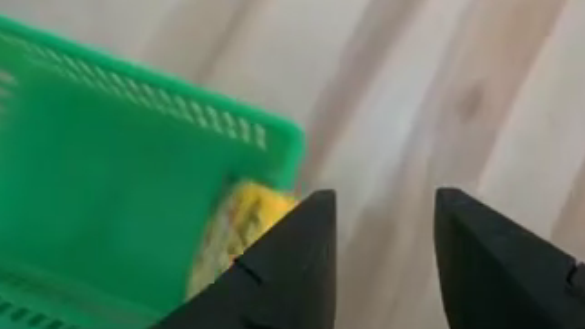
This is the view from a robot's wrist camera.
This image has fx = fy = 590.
left or right from the fingertips to the green bin located at x=48, y=202: Left
fingers to the green bin located at x=48, y=202 forward along the tool axis: 14.4 cm
